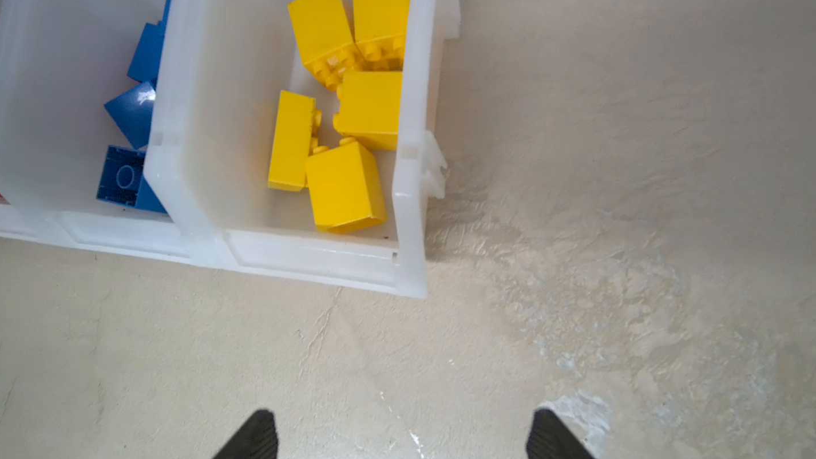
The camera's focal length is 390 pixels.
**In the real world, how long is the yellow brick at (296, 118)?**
roughly 5.1 cm

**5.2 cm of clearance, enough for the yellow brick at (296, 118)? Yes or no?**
yes

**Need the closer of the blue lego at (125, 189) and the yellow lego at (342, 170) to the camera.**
the yellow lego

